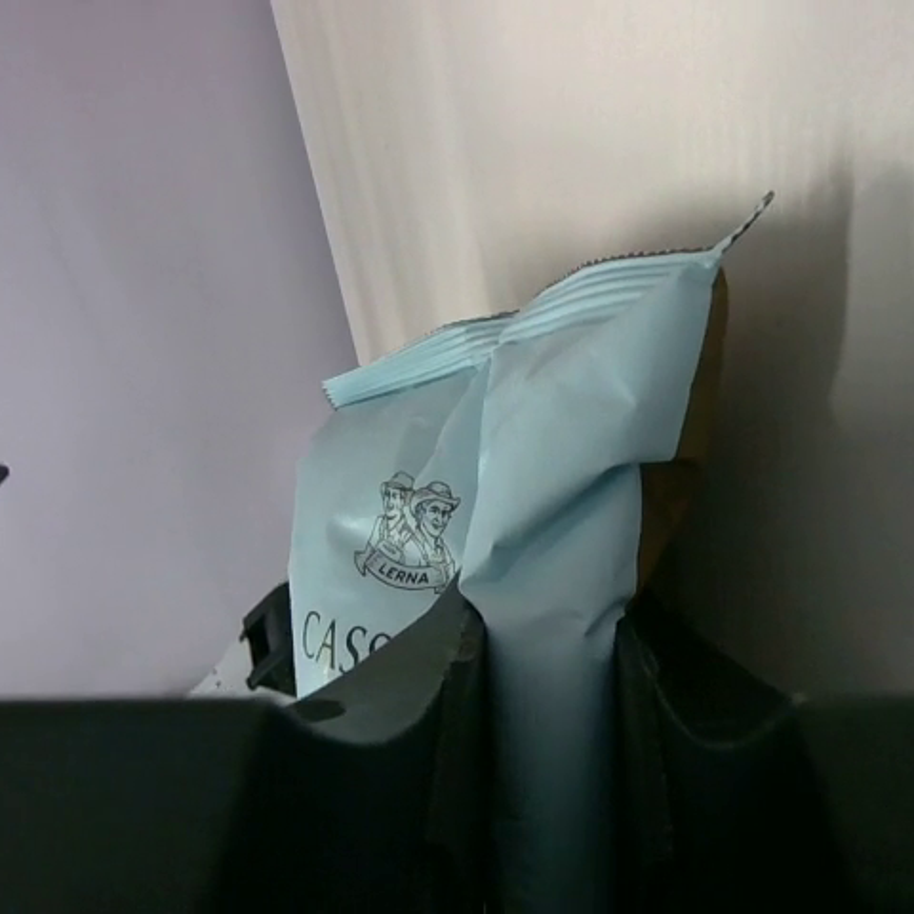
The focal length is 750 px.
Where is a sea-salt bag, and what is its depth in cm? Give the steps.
Pixel: (600, 379)
Endpoints: (497, 860), (632, 258)
Span in pixels = √((632 - 497)² + (860 - 258)²) = 617 px
Physical span ≈ 9.0 cm
Distance from the camera = focal length × physical span / span in pixels = 750 × 9.0 / 617 = 10.9 cm
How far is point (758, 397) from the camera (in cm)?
13.1
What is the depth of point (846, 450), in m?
0.113
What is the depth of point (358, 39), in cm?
34.8
